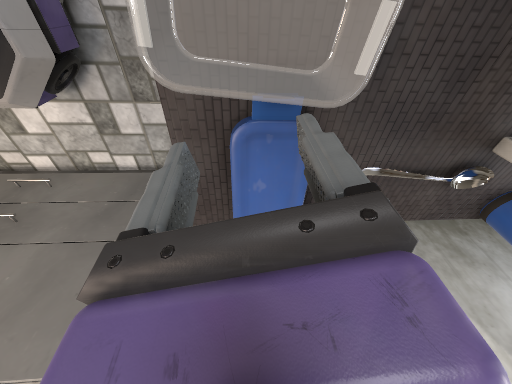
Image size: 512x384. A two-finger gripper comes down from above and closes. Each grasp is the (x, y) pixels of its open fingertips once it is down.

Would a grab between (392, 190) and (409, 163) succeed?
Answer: No

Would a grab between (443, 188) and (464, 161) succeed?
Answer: Yes

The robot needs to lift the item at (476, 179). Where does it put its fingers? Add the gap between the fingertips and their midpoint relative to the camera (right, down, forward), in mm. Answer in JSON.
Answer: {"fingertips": [[430, 180], [440, 165]], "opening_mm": 28, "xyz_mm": [251, -26, 298]}

